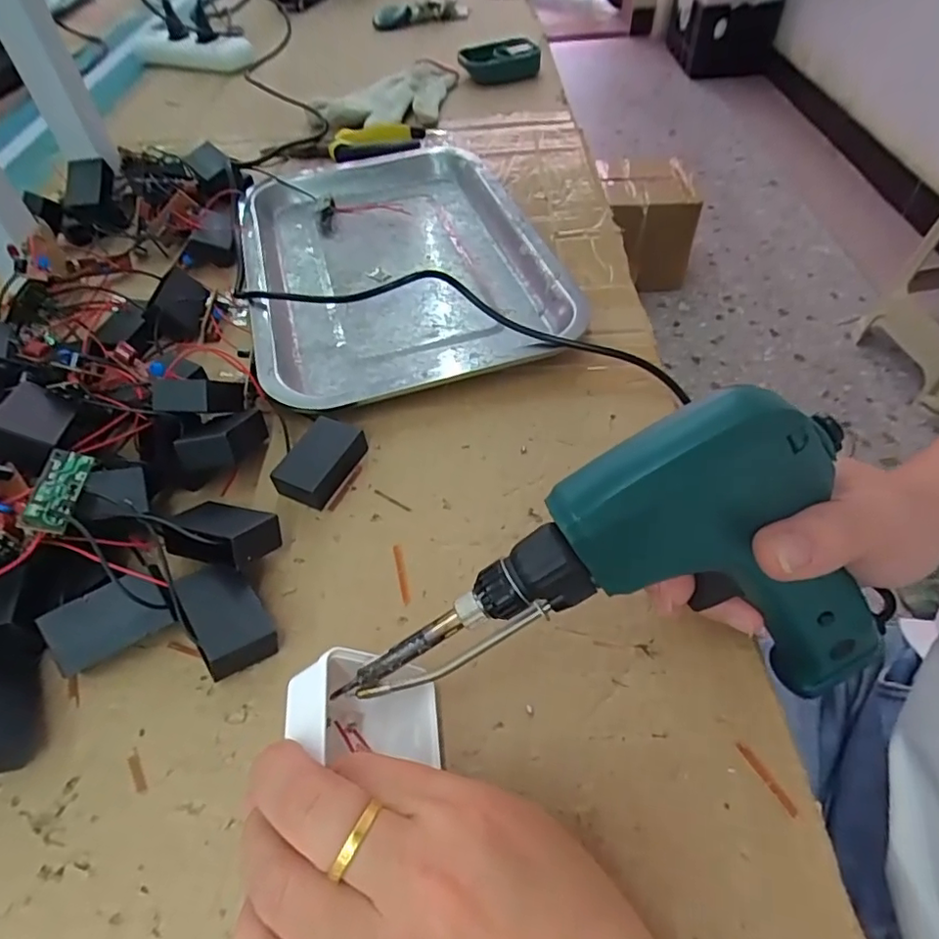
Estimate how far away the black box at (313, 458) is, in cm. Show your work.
Opposite edges: (350, 424), (291, 499)
Actual span ≈ 5.2 cm
Span in the image = √((350 − 291)² + (499 − 424)²) = 95 px
Focal length ≈ 580 px
Distance = focal length × actual span / span in the image = 580 × 5.2 / 95 = 31.7 cm
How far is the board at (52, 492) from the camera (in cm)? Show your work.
Opposite edges: (75, 452), (39, 532)
Actual span ≈ 3.8 cm
Span in the image = √((75 − 39)² + (532 − 452)²) = 88 px
Distance = focal length × actual span / span in the image = 580 × 3.8 / 88 = 25.0 cm
